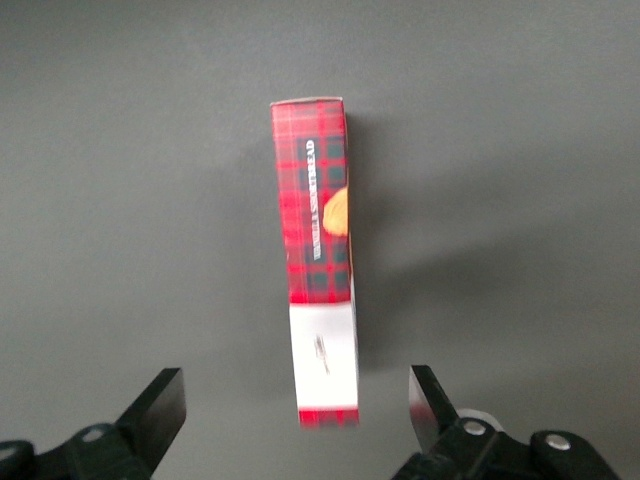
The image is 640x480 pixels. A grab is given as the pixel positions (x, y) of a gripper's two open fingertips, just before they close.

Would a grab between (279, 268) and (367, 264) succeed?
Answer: Yes

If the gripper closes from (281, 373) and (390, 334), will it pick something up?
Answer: No

